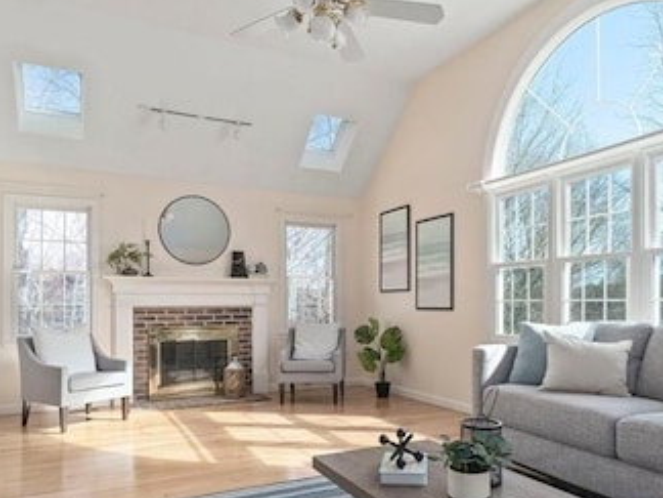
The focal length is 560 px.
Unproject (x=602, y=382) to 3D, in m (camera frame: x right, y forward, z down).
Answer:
(1.52, 2.94, 0.75)

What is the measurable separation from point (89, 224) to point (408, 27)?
142 inches

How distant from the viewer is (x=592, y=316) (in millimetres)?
3901

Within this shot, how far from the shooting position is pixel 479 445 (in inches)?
65.3

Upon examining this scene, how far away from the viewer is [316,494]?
2.86m

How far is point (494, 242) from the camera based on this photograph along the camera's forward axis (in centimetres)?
482

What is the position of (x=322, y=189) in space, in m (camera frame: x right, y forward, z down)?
(-0.07, 6.76, -0.67)

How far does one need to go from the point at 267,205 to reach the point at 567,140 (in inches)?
136

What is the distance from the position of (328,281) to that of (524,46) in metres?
3.41

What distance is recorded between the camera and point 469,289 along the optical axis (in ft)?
16.6

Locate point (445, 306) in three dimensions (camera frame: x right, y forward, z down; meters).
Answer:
(1.13, 5.36, 0.58)

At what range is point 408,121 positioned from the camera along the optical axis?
616 centimetres

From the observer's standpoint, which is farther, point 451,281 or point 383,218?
point 383,218

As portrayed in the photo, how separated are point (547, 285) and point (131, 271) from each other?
4041 millimetres

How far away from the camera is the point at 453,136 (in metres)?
5.40

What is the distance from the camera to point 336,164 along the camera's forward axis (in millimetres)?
6658

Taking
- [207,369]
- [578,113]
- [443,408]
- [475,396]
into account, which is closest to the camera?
[475,396]

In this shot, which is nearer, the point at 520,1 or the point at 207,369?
the point at 520,1

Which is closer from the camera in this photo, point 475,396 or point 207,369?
point 475,396

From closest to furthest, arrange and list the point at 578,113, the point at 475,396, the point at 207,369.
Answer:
the point at 475,396, the point at 578,113, the point at 207,369

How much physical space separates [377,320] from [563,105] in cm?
309

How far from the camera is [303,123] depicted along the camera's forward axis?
20.1 feet

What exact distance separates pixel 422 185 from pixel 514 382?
9.45 ft
